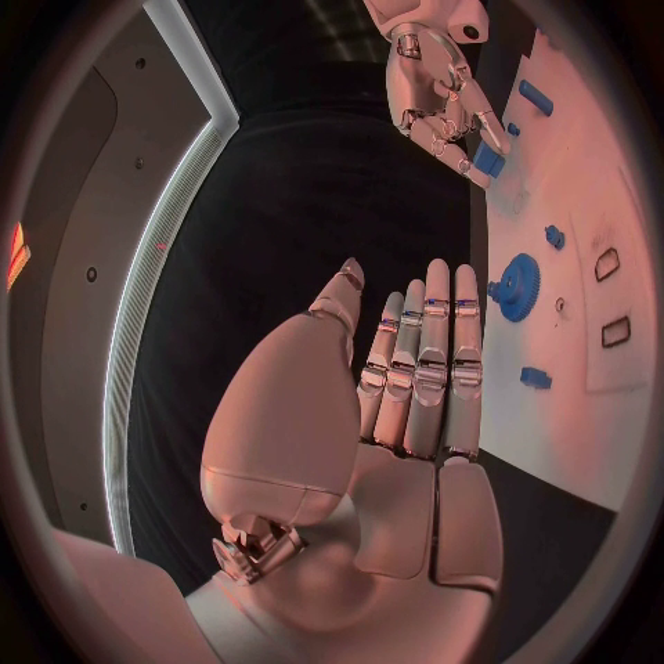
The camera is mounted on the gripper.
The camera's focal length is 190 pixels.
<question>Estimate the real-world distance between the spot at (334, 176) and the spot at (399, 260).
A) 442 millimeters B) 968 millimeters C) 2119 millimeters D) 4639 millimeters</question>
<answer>A)</answer>
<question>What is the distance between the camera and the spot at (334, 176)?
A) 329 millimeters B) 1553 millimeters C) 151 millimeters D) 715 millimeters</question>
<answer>D)</answer>
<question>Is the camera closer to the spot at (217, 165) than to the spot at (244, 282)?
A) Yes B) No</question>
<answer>B)</answer>
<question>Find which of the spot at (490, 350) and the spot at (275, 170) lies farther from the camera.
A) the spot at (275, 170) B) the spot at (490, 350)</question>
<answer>A)</answer>
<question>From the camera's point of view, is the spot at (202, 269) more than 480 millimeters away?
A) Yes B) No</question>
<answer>A)</answer>
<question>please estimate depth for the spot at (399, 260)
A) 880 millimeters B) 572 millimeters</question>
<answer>B)</answer>
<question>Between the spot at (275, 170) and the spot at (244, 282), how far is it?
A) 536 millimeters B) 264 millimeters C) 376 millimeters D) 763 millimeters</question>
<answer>A)</answer>
